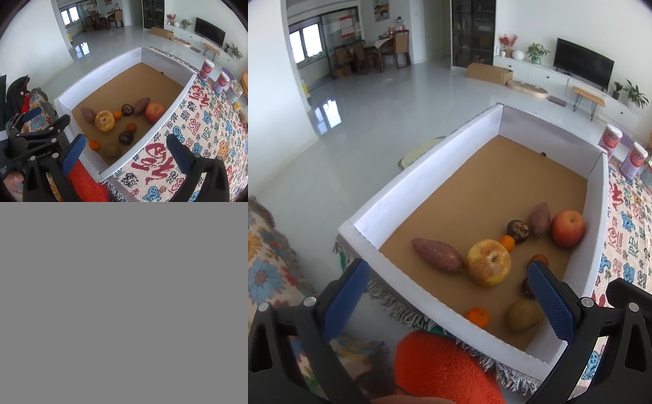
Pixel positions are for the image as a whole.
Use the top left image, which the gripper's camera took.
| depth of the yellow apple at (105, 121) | 0.277 metres |
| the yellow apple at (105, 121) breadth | 0.064 metres |
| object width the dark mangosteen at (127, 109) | 0.043 metres |
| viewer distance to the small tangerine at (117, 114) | 0.309 metres |
